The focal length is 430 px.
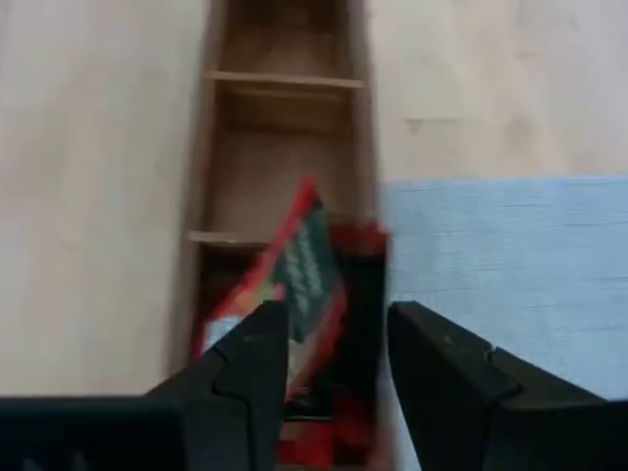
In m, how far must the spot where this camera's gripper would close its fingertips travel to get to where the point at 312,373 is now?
0.020

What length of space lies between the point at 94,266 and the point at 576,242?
24.4 cm

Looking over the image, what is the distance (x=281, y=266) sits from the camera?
0.404ft

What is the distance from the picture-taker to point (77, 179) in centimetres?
21.5

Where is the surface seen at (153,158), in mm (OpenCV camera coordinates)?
(-86, -41, 223)

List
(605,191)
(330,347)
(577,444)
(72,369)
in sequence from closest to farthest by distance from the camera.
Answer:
(577,444) → (330,347) → (72,369) → (605,191)

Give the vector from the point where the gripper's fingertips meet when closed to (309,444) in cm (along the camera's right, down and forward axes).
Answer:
(-0.7, 3.5, 0.1)

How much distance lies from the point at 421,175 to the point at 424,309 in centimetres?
14.8

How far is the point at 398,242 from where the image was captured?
21.7 centimetres

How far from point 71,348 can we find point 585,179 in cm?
27.9

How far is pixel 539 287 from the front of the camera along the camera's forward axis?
214 mm

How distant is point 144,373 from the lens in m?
0.182

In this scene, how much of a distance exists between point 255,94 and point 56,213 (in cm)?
11.6

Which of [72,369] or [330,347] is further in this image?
[72,369]

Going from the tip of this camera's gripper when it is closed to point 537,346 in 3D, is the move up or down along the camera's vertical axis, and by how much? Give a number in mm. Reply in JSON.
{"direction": "down", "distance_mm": 33}

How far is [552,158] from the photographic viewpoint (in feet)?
0.806

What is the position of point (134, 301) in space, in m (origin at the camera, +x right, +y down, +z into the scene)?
(-0.084, 0.031, 0.194)

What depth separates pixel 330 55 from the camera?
0.250 metres

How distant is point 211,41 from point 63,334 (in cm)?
15.2

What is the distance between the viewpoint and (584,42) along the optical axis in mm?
284

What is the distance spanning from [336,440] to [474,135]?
7.69 inches

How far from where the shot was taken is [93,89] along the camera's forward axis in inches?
9.33

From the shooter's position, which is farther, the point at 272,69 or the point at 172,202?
the point at 272,69

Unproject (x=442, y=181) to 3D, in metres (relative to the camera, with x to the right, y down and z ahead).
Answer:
(0.070, -0.029, 0.233)

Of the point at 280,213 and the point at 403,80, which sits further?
the point at 403,80

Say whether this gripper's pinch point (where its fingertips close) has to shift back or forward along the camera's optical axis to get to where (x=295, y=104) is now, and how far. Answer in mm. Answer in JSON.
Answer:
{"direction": "forward", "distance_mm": 95}

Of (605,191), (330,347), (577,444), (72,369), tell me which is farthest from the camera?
(605,191)
